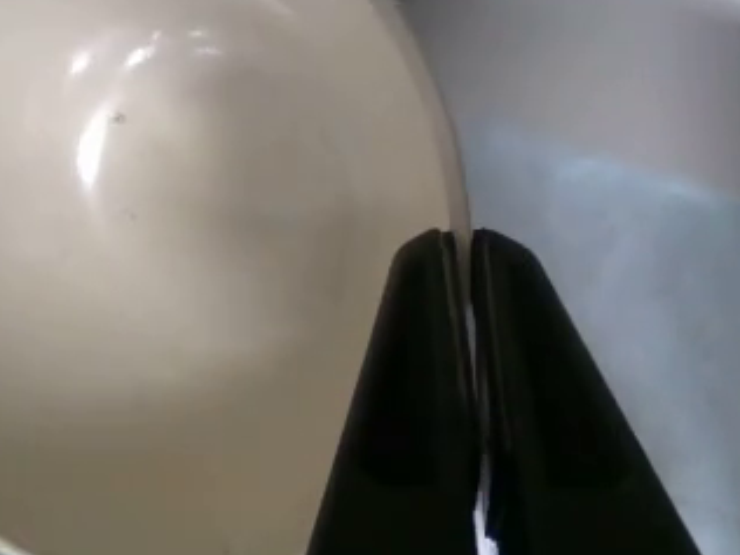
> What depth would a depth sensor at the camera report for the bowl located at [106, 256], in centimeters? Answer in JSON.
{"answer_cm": 20.1}
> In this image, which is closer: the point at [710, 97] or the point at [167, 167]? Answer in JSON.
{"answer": "point at [167, 167]"}
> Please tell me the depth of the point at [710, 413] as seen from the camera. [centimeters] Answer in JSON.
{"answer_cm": 67.5}
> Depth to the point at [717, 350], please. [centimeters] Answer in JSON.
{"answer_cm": 67.5}
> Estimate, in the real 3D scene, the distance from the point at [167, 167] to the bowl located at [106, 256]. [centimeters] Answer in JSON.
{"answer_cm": 2.8}
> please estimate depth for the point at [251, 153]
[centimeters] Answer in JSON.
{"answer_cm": 18.9}
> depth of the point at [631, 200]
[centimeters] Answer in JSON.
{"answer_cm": 69.0}
